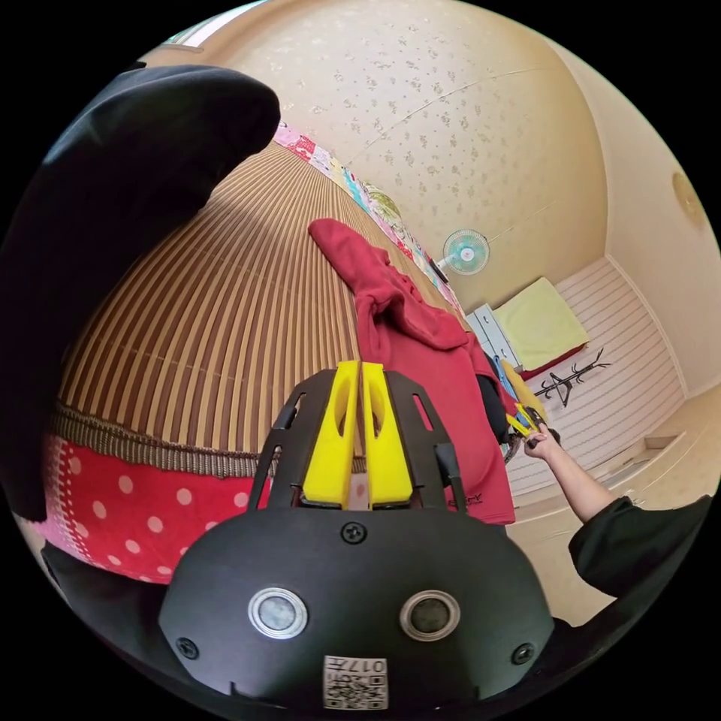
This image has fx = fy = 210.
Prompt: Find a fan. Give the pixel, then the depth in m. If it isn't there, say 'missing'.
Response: (466, 252), 1.70 meters

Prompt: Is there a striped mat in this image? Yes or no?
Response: yes

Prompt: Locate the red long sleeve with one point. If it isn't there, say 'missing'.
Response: (423, 354)

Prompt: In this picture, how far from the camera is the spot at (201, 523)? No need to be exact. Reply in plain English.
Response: Along the camera's viewing axis, the spot at (201, 523) is 0.08 meters out.

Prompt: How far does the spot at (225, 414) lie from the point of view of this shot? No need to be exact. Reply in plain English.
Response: The spot at (225, 414) lies at roughly 0.12 meters from the camera.

